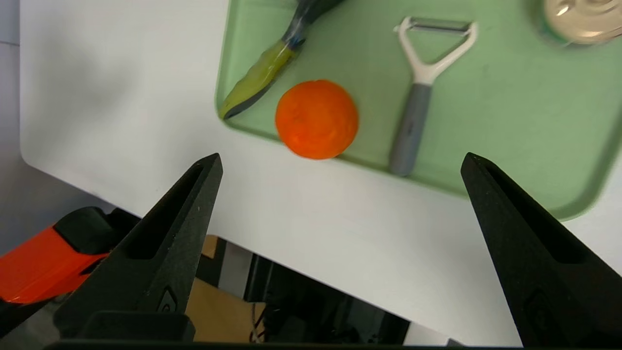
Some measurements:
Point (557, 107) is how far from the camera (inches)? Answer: About 10.3 in.
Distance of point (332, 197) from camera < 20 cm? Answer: No
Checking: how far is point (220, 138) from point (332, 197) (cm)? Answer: Estimated: 15.8 cm.
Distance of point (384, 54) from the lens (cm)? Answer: Somewhere near 30.7 cm.
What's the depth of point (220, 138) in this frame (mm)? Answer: Roughly 389 mm from the viewpoint.
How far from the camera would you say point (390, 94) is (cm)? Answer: That's 30.9 cm.
